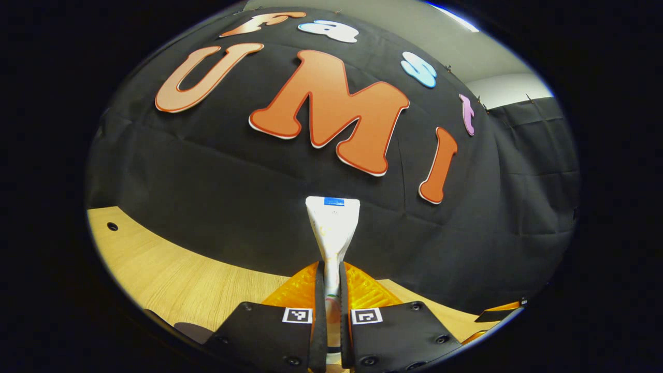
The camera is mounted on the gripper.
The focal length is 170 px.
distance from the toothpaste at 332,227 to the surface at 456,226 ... 888 millimetres.
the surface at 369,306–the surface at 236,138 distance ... 424 millimetres.
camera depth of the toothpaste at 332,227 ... 136 millimetres.
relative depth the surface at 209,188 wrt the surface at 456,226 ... -349 millimetres.
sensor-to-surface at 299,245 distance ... 472 millimetres.
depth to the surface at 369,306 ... 69 millimetres.
